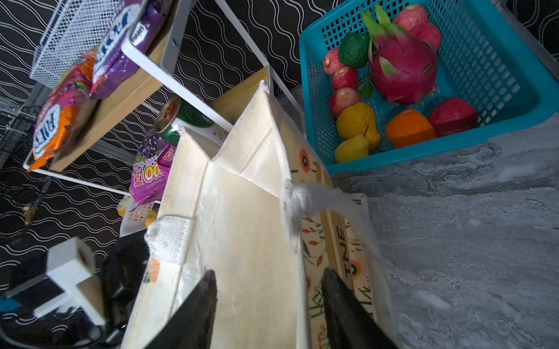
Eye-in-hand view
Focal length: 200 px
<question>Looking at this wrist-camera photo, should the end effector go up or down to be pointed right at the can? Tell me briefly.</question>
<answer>Up from the camera's view.</answer>
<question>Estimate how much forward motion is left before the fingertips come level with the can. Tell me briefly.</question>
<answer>Around 0.192 metres forward.</answer>
